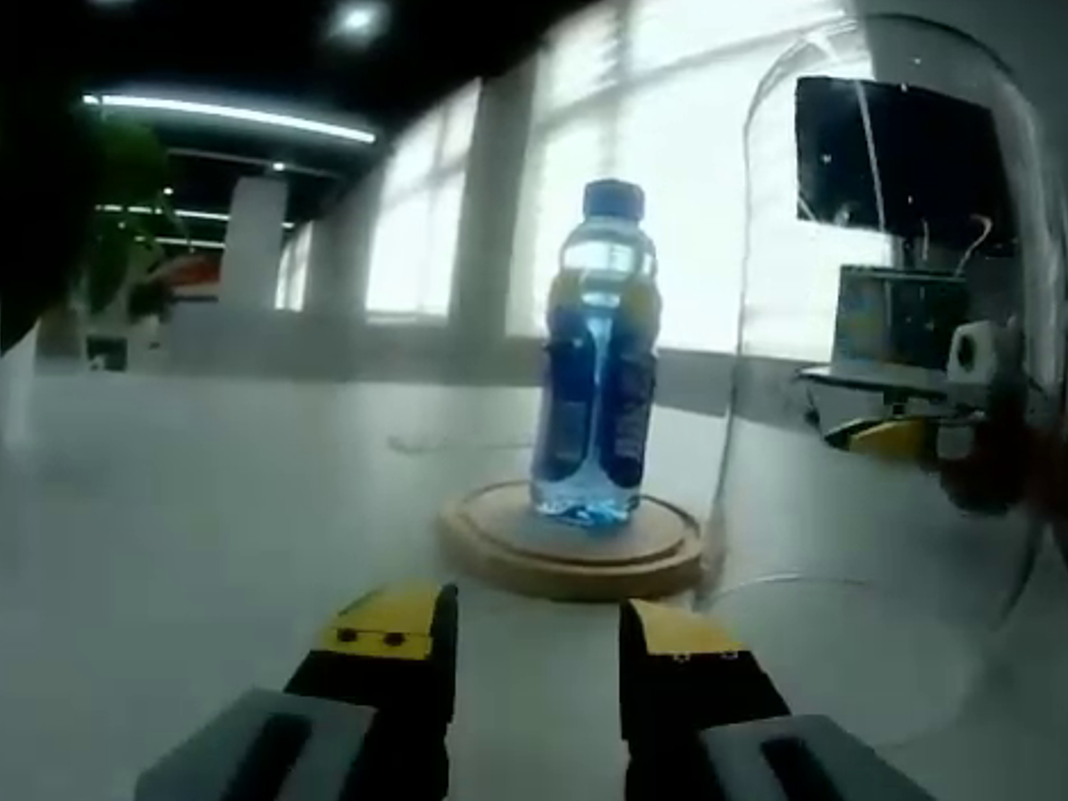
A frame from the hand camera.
Ignore everything else; how wide is the bottle at pixel (604, 303) (meters)? Reply in plain English.
It's about 0.065m across.
What is the length of the bottle at pixel (604, 303) at its widest or tallest, whichever is longer (meters)? Reply in plain English.
0.205m end to end.
